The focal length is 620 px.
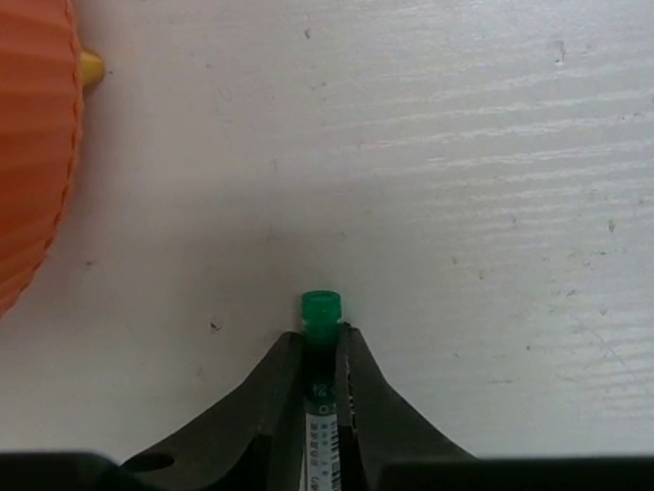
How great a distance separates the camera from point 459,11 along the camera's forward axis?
132 mm

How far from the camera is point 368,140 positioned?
140 millimetres

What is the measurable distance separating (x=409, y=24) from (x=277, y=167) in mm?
43

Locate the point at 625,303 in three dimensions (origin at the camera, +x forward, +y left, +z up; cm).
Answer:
(14.3, -7.1, -1.4)

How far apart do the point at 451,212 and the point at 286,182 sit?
0.128 ft

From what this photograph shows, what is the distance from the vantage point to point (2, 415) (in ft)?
0.550

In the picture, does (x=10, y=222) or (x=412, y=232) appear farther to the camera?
(x=412, y=232)

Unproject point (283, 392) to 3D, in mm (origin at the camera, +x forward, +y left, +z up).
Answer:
(102, 7, -24)

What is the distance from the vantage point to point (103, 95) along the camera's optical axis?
0.144 meters

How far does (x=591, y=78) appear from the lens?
0.132 metres

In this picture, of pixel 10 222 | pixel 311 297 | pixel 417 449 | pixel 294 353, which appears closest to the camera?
pixel 417 449

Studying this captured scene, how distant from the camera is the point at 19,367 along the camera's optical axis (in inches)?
6.43

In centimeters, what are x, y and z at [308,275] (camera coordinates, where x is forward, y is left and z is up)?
(14.9, 0.4, -0.7)

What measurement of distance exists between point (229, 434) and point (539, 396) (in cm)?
9.5

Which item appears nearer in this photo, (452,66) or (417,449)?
(417,449)

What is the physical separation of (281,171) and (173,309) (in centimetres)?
4.5

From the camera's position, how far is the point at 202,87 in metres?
0.141

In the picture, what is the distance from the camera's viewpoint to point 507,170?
0.455 feet

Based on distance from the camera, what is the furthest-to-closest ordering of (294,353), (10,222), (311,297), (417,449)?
(311,297) → (294,353) → (10,222) → (417,449)

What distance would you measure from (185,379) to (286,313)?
3.3 cm

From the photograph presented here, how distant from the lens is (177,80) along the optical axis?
0.141 m

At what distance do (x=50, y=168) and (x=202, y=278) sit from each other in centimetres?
4.9

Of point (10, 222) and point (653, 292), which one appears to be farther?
point (653, 292)
